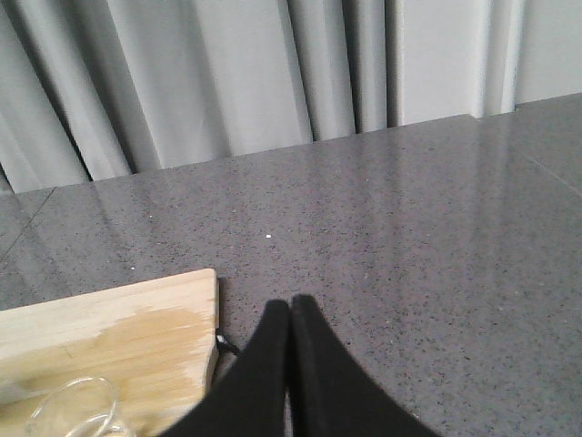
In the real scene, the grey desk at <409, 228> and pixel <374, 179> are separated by 5 inches, point to point.
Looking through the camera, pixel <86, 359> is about 14 inches away.
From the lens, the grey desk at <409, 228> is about 19 inches away.
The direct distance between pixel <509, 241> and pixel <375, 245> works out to 5 inches.
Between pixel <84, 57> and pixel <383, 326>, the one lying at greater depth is pixel <84, 57>.
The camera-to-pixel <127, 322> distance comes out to 15 inches.
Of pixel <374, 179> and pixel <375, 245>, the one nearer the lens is pixel <375, 245>.
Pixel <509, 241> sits 17 inches from the camera.
